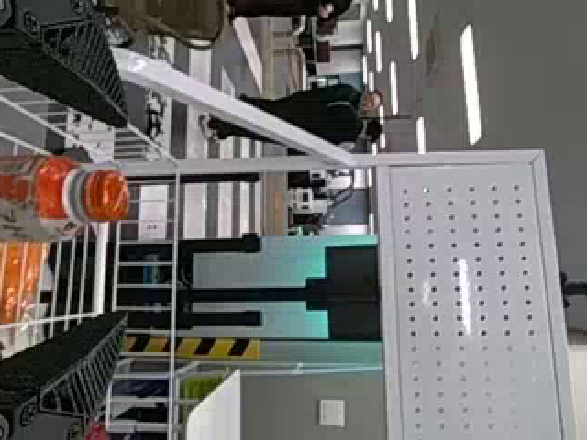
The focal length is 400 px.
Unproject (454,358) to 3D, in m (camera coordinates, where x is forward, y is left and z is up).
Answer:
(0.428, -0.171, -0.148)

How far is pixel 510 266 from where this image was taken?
1.436 ft

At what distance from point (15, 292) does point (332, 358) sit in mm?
1791

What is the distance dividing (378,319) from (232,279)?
1072 millimetres

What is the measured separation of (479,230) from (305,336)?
179.6 centimetres

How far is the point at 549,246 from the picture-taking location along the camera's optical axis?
1.440 ft

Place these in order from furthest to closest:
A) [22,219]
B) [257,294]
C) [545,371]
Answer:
[257,294] > [545,371] > [22,219]

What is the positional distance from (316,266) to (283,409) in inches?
29.78

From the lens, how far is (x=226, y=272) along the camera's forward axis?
226.0 cm

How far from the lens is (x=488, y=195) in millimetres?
453

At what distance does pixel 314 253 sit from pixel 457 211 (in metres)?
1.800

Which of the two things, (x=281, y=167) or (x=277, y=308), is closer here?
(x=281, y=167)

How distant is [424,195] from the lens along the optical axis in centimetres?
45.7

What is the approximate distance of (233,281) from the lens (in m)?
2.242

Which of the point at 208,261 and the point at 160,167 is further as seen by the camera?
the point at 208,261

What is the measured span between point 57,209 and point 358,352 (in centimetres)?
195.6

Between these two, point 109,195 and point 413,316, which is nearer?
point 109,195

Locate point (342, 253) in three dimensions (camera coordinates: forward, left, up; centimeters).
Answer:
(147.7, -17.8, -12.6)

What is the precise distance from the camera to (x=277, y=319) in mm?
2169

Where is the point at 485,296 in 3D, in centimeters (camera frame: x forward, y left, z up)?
(43.5, -20.7, -8.3)

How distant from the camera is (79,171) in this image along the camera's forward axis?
27.2cm

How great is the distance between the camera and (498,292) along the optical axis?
43.4cm

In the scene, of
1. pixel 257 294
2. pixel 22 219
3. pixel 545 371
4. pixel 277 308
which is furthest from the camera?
pixel 277 308
